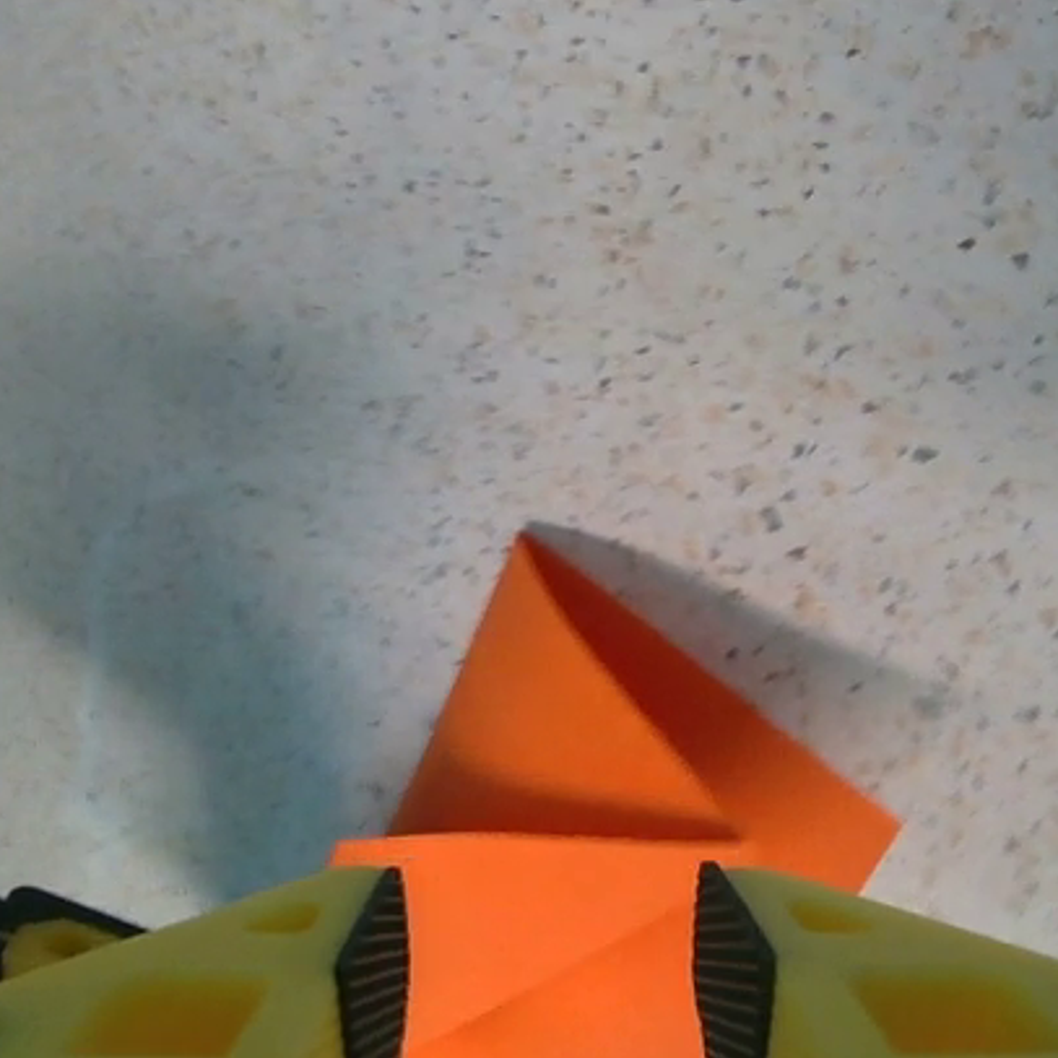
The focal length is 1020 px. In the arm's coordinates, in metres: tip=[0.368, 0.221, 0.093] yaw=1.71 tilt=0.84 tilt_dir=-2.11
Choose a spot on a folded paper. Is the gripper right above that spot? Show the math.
Folded paper: at (586, 713)
Spot straight below the gripper: (917, 766)
Gap right in the picture ≈ -0.061 m
Gap up in the picture ≈ 0.004 m
Picture right, in the arm's axes = (cos(yaw), sin(yaw)) = (cos(1.71), sin(1.71)) = (-0.139, 0.990)
Picture up, in the arm's axes = (-sin(yaw), cos(yaw)) = (-0.990, -0.139)
Move = gap right · picture right + gap up · picture up = -0.061 · (-0.139, 0.990) + 0.004 · (-0.990, -0.139) = (0.005, -0.061) m
Goal = tip + move = (0.368, 0.221) + (0.005, -0.061) = (0.373, 0.160) m
Length of the move = √(0.005² + (-0.061)²) = 0.061 m
Lined up (within 0.02 m)? 0.061 ≥ 0.02, so no
